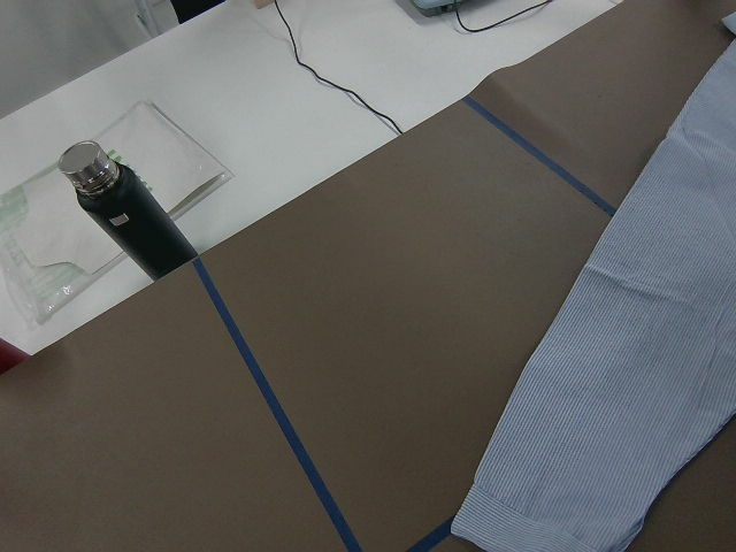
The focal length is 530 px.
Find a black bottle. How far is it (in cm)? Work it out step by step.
Location: (110, 192)
Endpoints: (103, 229), (146, 189)
Apparent span = sqrt((146 - 103)^2 + (229 - 189)^2) = 59 px
Actual span ≈ 6.7 cm
Distance from the camera = focal length * actual span / apparent span = 530 * 6.7 / 59 = 60.2 cm
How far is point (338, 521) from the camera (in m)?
0.46
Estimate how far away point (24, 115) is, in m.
1.03
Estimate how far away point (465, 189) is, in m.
0.62
